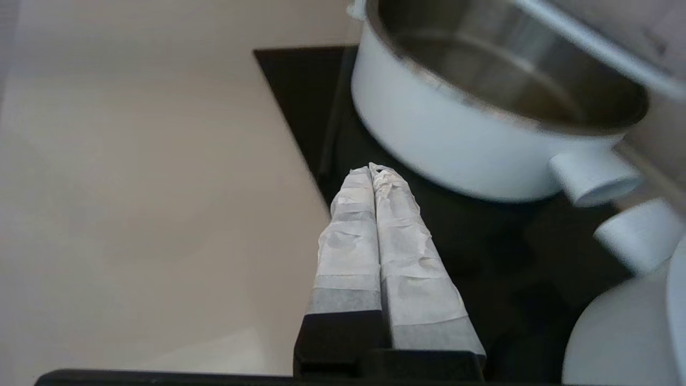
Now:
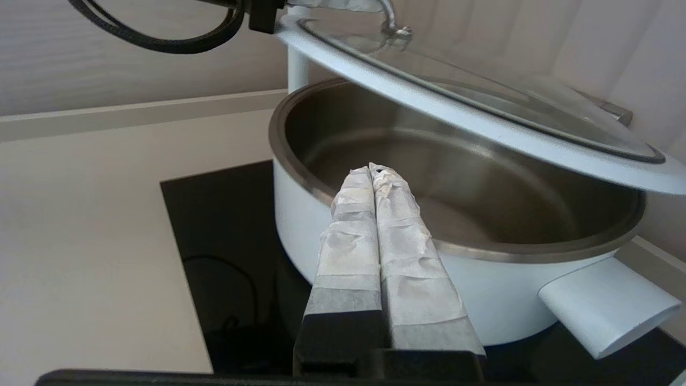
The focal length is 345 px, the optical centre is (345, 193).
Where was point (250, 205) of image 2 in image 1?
[329, 78]
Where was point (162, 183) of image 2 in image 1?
[256, 51]
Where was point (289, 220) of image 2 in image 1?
[374, 89]
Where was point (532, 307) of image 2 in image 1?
[542, 173]
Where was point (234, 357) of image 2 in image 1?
[330, 175]
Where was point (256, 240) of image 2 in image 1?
[337, 105]
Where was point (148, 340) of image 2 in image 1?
[272, 155]
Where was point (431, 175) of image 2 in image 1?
[478, 79]
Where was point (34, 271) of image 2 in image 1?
[180, 99]
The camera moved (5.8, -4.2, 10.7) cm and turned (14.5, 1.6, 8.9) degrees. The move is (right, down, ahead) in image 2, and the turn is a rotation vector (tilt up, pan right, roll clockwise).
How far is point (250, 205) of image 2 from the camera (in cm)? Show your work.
Match in image 1: (329, 78)
Lens distortion: small
Corrected for the turn = (329, 78) rotated by (-14.5, -1.6, -8.9) degrees = (310, 173)
Parallax in x = 310 - 250 = 60 px
Pixels from centre = 310 - 345 = -35 px
Depth = (focal length · move right - pixels from centre · move ahead) / parallax = (345 · 5.8 - (-35) · 10.7) / 60 = (2001 - (-374.5)) / 60 = 2375.5 / 60 = 39.6 cm
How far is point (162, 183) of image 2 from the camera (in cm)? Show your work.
Match in image 1: (256, 51)
Lens distortion: small
Corrected for the turn = (256, 51) rotated by (-14.5, -1.6, -8.9) degrees = (238, 159)
Parallax in x = 238 - 162 = 76 px
Pixels from centre = 238 - 345 = -107 px
Depth = (focal length · move right - pixels from centre · move ahead) / parallax = (345 · 5.8 - (-107) · 10.7) / 76 = (2001 - (-1144.9)) / 76 = 3145.9 / 76 = 41.4 cm
